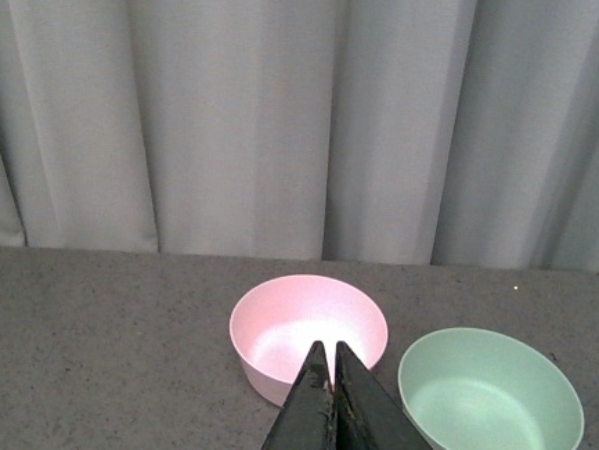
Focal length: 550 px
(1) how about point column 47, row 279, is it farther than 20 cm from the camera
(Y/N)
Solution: Y
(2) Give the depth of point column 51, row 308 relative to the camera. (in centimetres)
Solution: Around 49.6 cm.
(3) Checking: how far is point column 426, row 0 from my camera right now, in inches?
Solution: 17.1 in, roughly.
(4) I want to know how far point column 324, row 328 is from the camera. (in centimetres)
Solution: Maybe 47.4 cm.
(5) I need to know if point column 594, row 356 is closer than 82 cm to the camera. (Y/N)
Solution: Y
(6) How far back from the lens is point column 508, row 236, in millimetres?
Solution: I'd say 572 mm.
